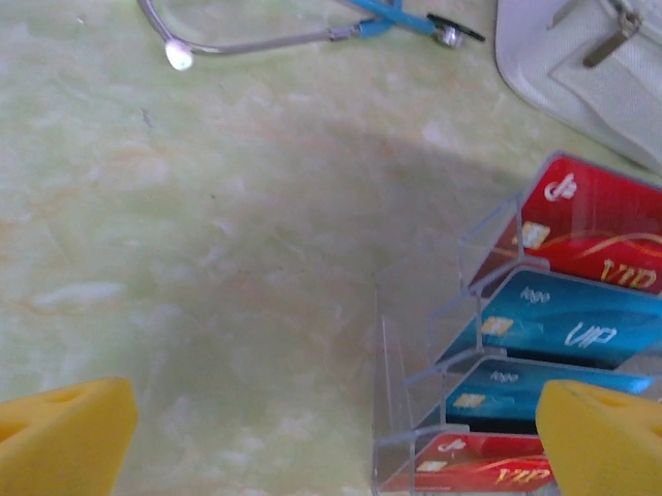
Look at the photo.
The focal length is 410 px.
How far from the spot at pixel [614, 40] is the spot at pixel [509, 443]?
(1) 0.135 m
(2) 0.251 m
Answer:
(2)
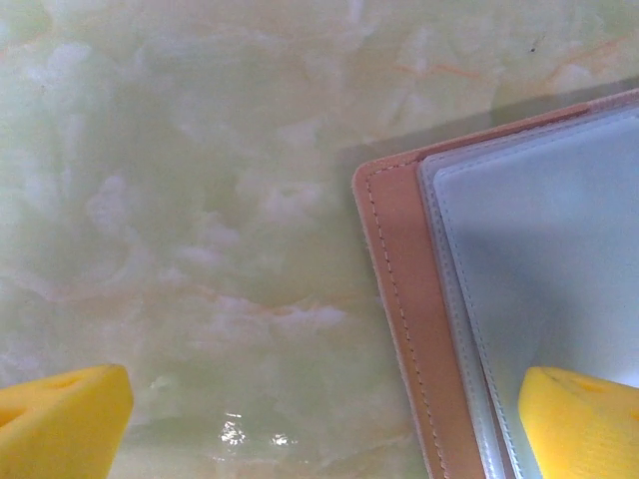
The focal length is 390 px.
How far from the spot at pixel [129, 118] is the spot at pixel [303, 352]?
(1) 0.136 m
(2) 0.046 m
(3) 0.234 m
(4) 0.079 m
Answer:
(4)
